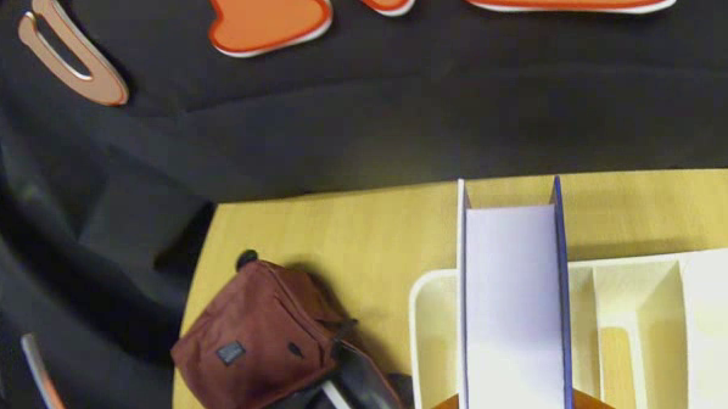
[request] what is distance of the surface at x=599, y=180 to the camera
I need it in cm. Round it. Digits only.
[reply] 50
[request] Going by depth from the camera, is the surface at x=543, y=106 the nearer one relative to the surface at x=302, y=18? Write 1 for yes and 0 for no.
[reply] 0
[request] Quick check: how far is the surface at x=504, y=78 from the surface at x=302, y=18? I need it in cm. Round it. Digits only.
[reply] 17
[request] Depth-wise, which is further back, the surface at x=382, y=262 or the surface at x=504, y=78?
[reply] surface at x=382, y=262
